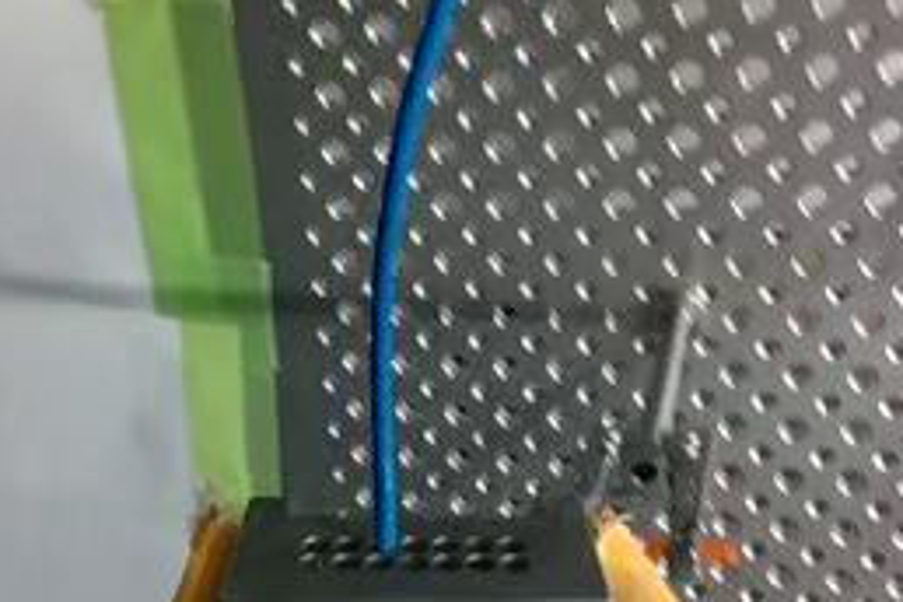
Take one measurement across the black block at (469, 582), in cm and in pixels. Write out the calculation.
Physical size ≈ 4.0 cm
Opposite edges: (225, 582), (603, 582)
Size in the image = 603 - 225 = 378 px
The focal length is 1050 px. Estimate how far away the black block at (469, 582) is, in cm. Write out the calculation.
Distance from the camera = focal length · physical size / size in the image = 1050 · 4.0 / 378 = 11.1 cm
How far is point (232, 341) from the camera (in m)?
0.420
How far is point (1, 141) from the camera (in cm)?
41.7
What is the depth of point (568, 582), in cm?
11.2
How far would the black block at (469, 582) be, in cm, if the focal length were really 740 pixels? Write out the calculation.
Distance from the camera = focal length · physical size / size in the image = 740 · 4.0 / 378 = 7.8 cm
